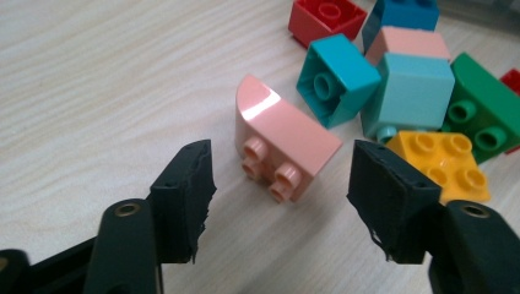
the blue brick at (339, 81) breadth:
3.6 centimetres.
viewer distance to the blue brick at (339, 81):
11.6 centimetres.
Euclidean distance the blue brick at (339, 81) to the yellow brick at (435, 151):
5.2 centimetres.
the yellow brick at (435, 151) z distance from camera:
11.4 centimetres.
